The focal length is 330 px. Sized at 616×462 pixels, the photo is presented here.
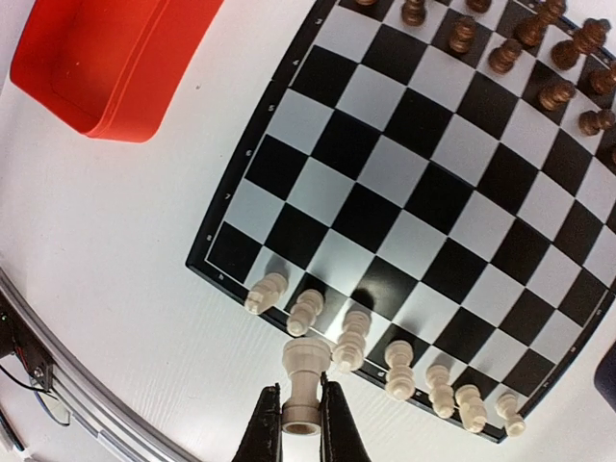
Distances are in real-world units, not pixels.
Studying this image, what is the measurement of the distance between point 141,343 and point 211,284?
0.352 feet

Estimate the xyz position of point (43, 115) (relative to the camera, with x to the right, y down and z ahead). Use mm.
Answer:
(-283, -128, 272)

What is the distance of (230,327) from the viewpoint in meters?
0.243

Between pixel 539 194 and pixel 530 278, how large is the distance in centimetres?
5.2

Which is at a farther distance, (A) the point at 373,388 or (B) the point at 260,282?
(A) the point at 373,388

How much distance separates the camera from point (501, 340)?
179mm

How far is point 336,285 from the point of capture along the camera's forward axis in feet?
0.660

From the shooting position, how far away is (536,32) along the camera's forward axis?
5.30 inches

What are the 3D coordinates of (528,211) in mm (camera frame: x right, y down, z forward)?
(135, -12, 165)

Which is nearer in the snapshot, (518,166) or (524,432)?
(518,166)

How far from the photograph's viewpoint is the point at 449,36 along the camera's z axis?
0.161 metres

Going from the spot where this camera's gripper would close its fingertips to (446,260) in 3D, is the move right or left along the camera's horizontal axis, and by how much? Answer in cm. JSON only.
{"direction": "right", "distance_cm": 8.6}

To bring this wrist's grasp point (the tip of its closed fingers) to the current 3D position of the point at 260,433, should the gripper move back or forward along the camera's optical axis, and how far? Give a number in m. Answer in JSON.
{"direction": "back", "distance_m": 0.026}

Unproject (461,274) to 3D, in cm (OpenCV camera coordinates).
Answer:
(9.6, 2.6, 18.1)

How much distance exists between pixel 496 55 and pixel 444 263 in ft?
0.415

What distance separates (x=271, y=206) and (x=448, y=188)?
106mm

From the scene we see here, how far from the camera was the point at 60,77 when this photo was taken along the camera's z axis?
10.12 inches

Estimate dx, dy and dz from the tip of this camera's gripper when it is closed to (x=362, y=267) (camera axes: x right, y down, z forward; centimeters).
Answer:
(3.7, -3.0, 10.2)

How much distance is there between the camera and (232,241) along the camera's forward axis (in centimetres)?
21.5

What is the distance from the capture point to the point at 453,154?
17.3 centimetres

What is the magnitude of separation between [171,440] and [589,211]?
0.420 meters

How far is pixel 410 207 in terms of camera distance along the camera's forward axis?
7.22 inches

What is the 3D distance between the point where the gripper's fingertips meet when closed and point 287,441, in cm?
20.4

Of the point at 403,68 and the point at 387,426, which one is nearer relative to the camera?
the point at 403,68

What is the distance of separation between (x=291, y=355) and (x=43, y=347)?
1.301 feet
